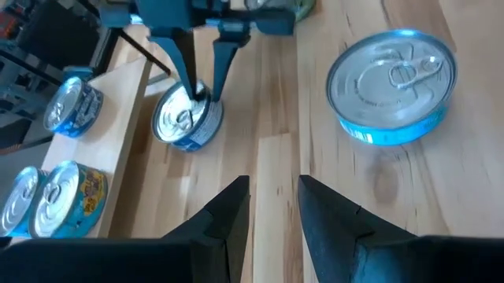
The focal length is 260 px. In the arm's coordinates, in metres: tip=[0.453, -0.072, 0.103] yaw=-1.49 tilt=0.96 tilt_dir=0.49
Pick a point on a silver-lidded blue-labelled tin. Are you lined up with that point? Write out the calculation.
Silver-lidded blue-labelled tin: at (392, 78)
Where the gripper would land, going straight down: (339, 229)
Gap right in the image ~ 0.062 m
Gap up in the image ~ 0.095 m
Image right, in the arm's axes = (cos(yaw), sin(yaw)) = (cos(-1.49), sin(-1.49)) = (0.081, -0.997)
Image up, in the arm's axes = (-sin(yaw), cos(yaw)) = (0.997, 0.081)
Move = gap right * image right + gap up * image up = 0.062 * (0.081, -0.997) + 0.095 * (0.997, 0.081) = (0.100, -0.054) m
Target = tip + move = (0.453, -0.072) + (0.100, -0.054) = (0.553, -0.126) m
Length of the move = sqrt(0.100**2 + (-0.054)**2) = 0.114 m
Lined up (within 0.02 m)? 0.114 >= 0.02, so no
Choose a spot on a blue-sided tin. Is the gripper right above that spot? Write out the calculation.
Blue-sided tin: at (74, 107)
Where the gripper would land, going straight down: (339, 229)
Gap right in the image ~ -0.304 m
Gap up in the image ~ 0.173 m
Image right, in the arm's axes = (cos(yaw), sin(yaw)) = (cos(-1.49), sin(-1.49)) = (0.081, -0.997)
Image up, in the arm's axes = (-sin(yaw), cos(yaw)) = (0.997, 0.081)
Move = gap right * image right + gap up * image up = -0.304 * (0.081, -0.997) + 0.173 * (0.997, 0.081) = (0.148, 0.317) m
Target = tip + move = (0.453, -0.072) + (0.148, 0.317) = (0.601, 0.245) m
Length of the move = sqrt(0.148**2 + 0.317**2) = 0.350 m
Lined up (within 0.02 m)? 0.350 >= 0.02, so no
